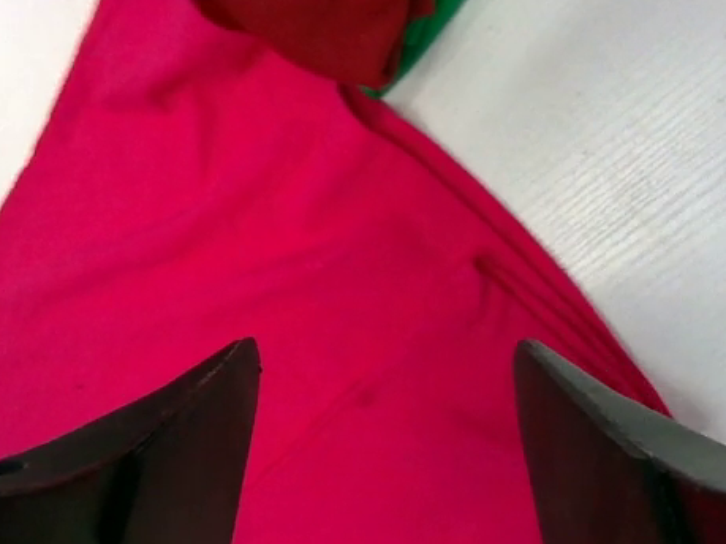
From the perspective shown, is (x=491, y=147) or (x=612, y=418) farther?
(x=491, y=147)

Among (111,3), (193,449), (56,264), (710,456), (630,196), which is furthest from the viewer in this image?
(56,264)

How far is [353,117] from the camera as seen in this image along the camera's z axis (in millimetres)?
270

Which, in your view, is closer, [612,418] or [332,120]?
[612,418]

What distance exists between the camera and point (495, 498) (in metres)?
0.25

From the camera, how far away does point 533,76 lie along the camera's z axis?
23.4cm

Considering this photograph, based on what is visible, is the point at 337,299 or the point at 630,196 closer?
the point at 630,196

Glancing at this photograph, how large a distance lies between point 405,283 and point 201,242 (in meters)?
0.12

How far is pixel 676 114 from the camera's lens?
0.688ft

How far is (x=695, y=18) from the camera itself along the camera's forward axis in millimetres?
206

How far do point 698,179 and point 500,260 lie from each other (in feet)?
0.25

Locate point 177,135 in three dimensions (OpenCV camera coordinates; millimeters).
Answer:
(-94, -69, 321)

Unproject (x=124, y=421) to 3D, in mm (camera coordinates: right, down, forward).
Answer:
(-36, 23, 96)

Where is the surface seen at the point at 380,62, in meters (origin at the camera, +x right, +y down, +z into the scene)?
(0.007, -0.078, 0.232)

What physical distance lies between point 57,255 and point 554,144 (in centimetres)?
29.1

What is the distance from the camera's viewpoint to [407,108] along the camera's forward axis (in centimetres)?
26.0

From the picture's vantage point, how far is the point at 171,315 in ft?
1.09

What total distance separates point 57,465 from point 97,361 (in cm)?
31.0

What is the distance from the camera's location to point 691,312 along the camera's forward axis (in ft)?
0.69

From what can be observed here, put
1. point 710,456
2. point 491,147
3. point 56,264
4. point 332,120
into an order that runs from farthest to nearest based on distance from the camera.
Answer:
point 56,264 → point 332,120 → point 491,147 → point 710,456

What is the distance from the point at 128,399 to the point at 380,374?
0.532ft

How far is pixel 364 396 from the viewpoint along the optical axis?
27.6 cm

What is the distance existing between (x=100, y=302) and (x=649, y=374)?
0.945 feet
